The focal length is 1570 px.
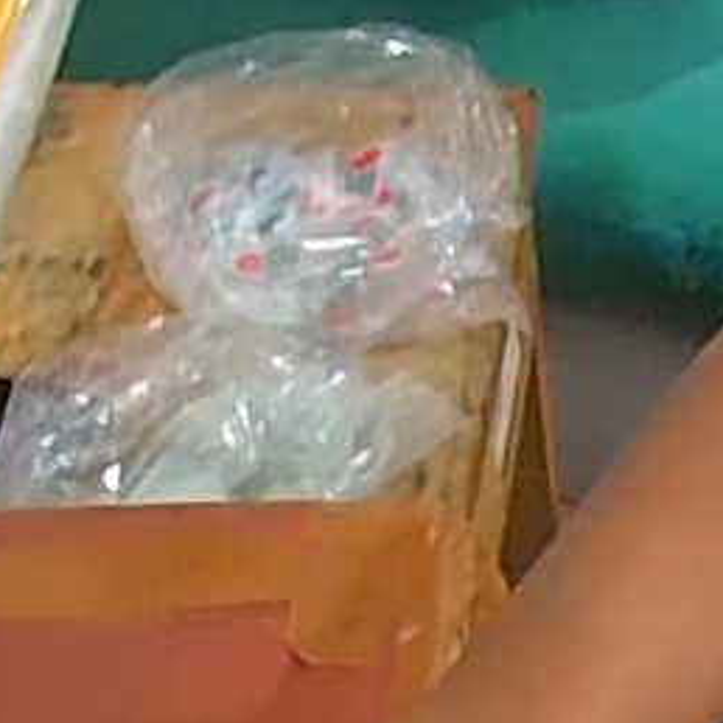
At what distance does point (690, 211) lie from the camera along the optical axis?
123.9 centimetres

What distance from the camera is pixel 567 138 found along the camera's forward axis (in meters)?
1.192

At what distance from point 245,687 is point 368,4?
32.37 inches

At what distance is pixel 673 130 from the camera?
1.204 metres

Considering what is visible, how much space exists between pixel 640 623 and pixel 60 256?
0.537 metres

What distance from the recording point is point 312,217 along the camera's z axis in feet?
2.666

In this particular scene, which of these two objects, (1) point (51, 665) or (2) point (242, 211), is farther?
(2) point (242, 211)

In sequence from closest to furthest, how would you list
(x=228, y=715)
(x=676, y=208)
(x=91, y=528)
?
(x=228, y=715)
(x=91, y=528)
(x=676, y=208)

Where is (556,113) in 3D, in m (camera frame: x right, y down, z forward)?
(0.148, -0.189, 1.183)

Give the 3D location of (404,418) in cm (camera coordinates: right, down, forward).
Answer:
(2.0, 2.6, 71.6)

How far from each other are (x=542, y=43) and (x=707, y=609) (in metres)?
0.826

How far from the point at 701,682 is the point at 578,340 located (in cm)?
86.7

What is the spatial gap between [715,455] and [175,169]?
48.5 cm

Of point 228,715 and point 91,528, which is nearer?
point 228,715

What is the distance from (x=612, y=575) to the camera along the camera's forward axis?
0.408 metres

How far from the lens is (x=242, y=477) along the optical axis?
27.92 inches

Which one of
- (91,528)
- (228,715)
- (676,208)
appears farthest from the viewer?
(676,208)

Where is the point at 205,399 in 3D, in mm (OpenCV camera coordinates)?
(-72, 17, 745)

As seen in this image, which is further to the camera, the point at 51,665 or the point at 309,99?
the point at 309,99

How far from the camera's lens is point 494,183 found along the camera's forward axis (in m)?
0.785

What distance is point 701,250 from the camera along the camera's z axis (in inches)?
49.55

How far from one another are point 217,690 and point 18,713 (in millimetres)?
61

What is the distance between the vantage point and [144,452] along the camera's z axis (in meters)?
0.719
